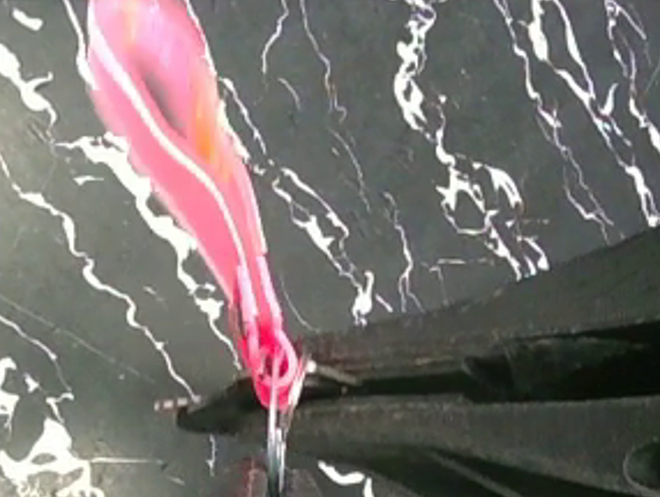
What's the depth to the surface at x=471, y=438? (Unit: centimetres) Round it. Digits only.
16
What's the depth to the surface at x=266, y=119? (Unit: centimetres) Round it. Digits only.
41
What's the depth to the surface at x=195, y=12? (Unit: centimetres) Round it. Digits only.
39
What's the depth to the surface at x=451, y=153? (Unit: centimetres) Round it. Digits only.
47
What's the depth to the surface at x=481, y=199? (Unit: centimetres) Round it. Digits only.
48
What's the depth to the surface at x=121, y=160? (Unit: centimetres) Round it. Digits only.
36
